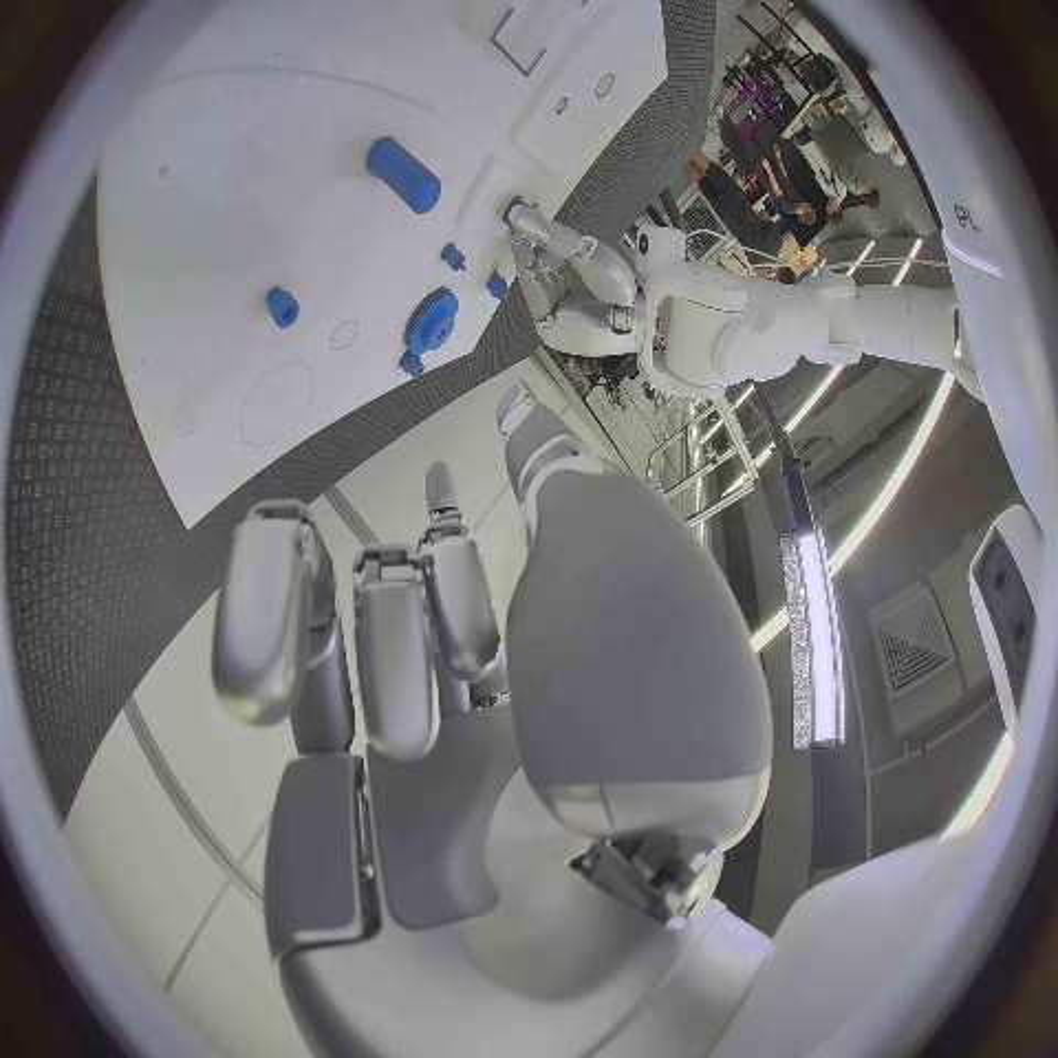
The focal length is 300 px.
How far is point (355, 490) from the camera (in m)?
0.996
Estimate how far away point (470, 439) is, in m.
1.292
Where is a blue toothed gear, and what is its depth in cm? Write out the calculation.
Pixel: (430, 325)
Edge pixels: (401, 362), (453, 296)
Size in the image = √((453 − 401)² + (362 − 296)²) = 84 px
True size ≈ 7.6 cm
Depth = focal length × true size ÷ size in the image = 300 × 7.6 ÷ 84 = 27.1 cm
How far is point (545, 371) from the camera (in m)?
1.273
